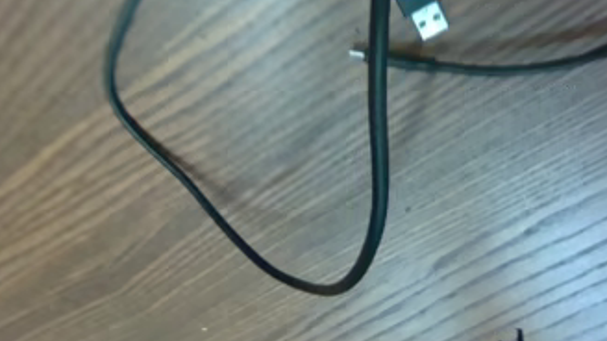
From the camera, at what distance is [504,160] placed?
0.938ft

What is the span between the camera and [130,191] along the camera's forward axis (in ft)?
1.052

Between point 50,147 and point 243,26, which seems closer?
point 243,26

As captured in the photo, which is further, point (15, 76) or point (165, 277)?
point (165, 277)

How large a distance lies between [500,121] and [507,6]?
50 millimetres

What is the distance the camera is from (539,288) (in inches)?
12.29

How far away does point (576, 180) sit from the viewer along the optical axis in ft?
0.937

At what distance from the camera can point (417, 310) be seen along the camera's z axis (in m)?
0.328

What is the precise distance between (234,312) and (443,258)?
122 millimetres

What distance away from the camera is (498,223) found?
11.81 inches

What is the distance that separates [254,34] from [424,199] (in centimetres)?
11.3

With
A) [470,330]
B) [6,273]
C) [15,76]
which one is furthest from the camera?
[6,273]

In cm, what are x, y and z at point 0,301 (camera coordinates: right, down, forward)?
(-20.0, 8.7, 37.2)

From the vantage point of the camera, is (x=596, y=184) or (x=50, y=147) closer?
(x=596, y=184)

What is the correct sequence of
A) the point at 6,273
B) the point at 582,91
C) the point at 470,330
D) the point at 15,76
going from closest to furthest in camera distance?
the point at 582,91, the point at 15,76, the point at 470,330, the point at 6,273

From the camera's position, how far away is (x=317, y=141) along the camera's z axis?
0.964 ft

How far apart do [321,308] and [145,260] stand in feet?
0.342

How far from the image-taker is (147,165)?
0.312 metres

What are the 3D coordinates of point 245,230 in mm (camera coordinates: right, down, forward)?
(-32, 32, 322)

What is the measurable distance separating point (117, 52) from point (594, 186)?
0.751 ft

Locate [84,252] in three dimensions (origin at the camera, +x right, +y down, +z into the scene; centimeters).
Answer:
(-13.1, 4.9, 34.4)

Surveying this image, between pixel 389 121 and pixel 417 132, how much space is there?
14 mm

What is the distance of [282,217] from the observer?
31.5cm
